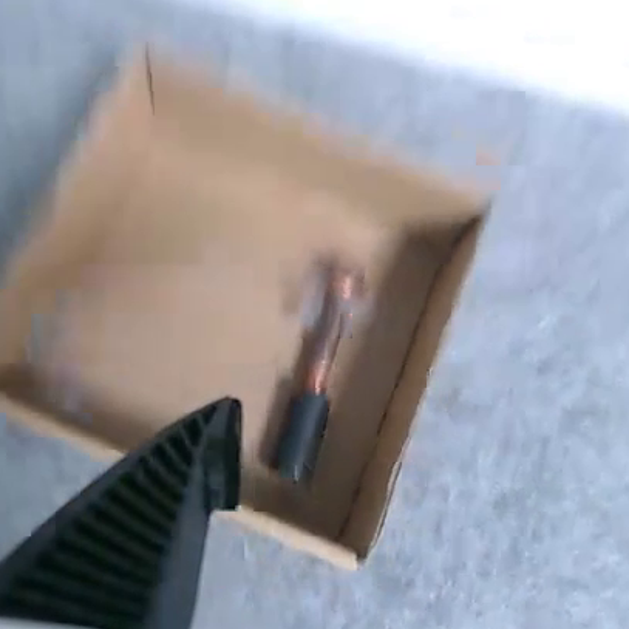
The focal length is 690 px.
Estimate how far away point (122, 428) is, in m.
0.289
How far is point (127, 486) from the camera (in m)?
0.100
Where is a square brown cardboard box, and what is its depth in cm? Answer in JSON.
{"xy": [193, 210], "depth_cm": 32.4}
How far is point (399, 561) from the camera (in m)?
0.286
